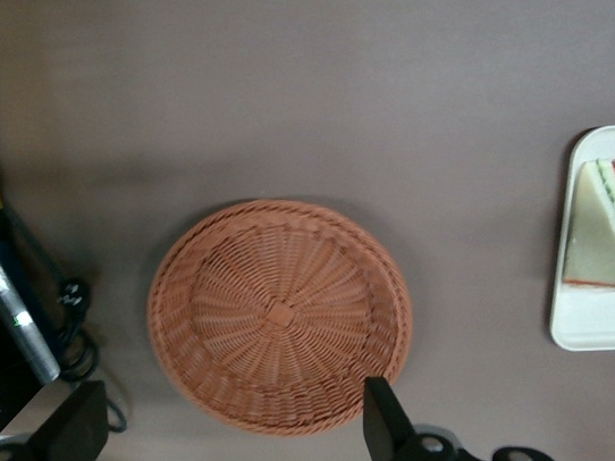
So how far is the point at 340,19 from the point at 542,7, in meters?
I get 0.198 m.
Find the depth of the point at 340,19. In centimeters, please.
The camera is 44.8 cm from the point at 340,19.
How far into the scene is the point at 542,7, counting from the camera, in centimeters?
I'd say 44.2 cm.
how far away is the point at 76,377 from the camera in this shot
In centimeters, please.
I'd estimate 55.7 cm.
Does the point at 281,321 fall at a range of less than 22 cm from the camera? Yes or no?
no
